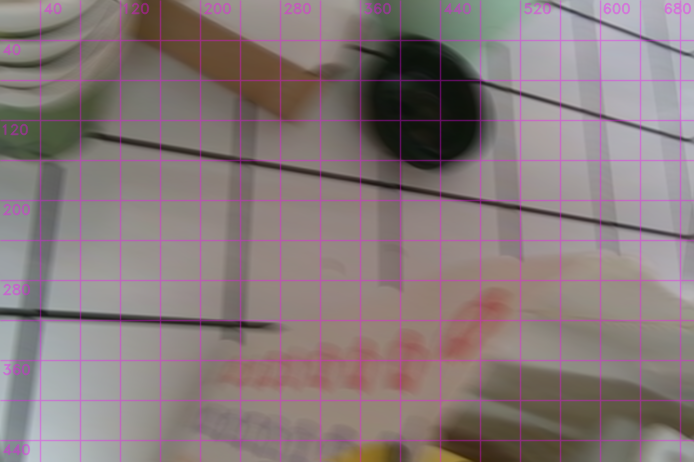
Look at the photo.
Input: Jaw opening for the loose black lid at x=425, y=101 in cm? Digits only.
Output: 8.9
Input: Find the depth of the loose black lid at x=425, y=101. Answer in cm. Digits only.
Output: 41.1
